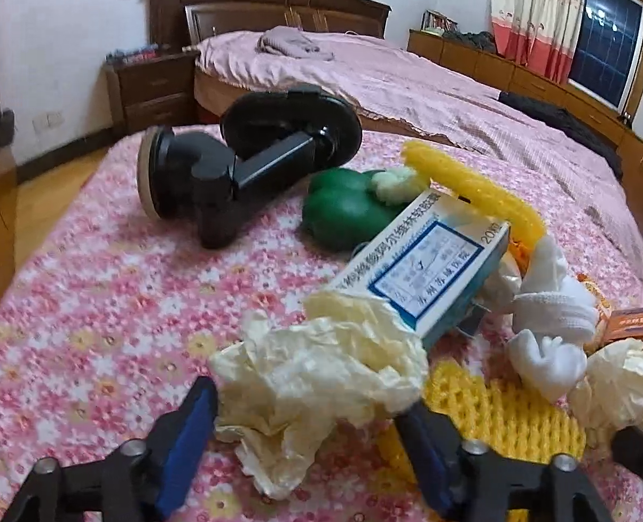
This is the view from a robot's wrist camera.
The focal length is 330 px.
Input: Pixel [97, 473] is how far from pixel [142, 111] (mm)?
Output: 1750
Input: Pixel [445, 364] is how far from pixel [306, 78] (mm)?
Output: 1159
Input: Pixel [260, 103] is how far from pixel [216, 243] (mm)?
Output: 125
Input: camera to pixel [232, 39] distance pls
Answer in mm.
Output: 1443
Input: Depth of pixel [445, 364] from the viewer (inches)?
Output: 4.7
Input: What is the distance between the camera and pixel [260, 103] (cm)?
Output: 23.0
